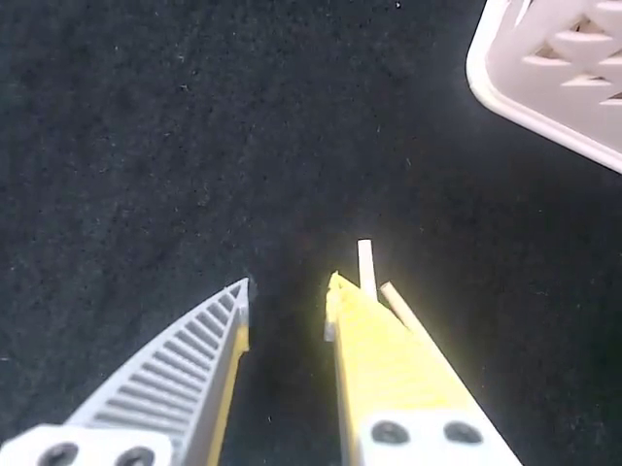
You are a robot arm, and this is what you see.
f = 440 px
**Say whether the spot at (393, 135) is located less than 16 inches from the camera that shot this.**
yes

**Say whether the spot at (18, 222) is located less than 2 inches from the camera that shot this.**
no

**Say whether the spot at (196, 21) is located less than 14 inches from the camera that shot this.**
yes

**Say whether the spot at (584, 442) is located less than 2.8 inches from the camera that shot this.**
no

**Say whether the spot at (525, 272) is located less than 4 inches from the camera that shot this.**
no

